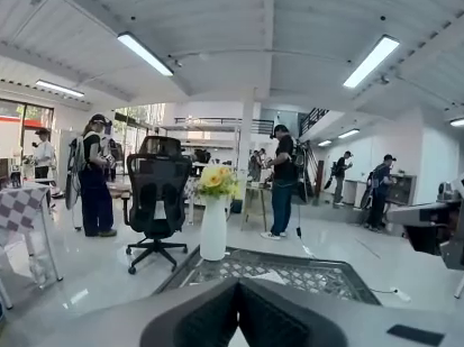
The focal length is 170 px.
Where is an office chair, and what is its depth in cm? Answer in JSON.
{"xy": [156, 197], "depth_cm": 131.5}
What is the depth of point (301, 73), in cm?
262.0
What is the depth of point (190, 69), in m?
2.760
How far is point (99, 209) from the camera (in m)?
1.912
